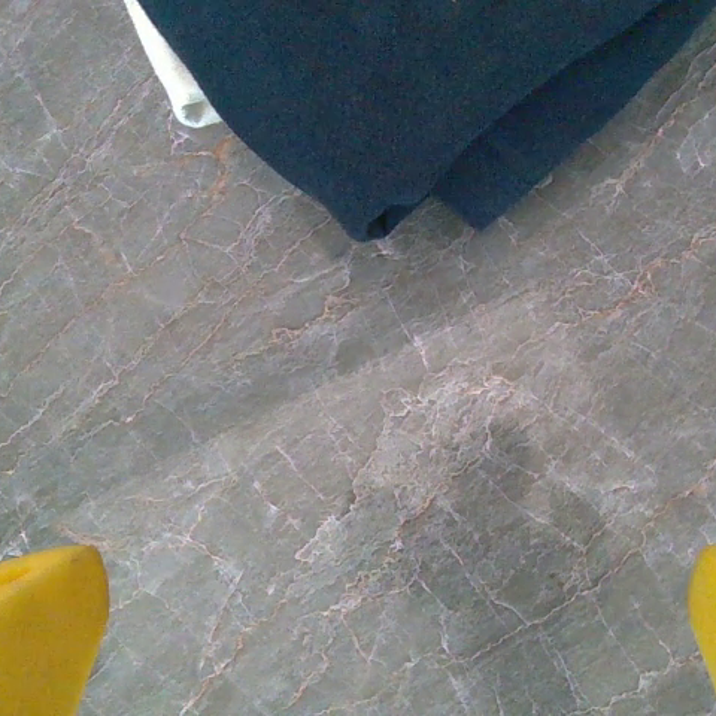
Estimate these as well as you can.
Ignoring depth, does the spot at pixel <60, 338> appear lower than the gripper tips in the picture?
no
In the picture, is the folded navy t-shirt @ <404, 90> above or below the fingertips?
above
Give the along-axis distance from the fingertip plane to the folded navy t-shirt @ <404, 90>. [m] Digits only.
0.096
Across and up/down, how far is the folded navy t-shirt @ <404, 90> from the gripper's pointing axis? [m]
right: 0.002; up: 0.068
